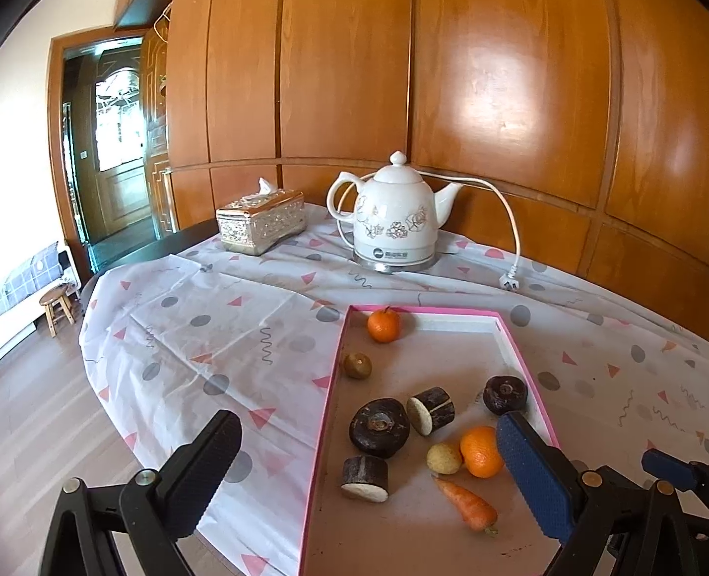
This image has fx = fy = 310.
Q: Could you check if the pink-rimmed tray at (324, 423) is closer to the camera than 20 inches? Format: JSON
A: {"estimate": true}
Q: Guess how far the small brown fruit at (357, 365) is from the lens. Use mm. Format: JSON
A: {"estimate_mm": 282}
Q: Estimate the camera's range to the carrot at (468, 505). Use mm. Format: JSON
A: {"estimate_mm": 158}
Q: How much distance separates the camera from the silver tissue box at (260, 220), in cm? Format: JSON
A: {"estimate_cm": 57.1}
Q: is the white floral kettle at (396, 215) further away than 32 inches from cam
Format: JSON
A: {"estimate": false}
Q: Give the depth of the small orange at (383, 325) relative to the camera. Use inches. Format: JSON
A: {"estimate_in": 13.1}
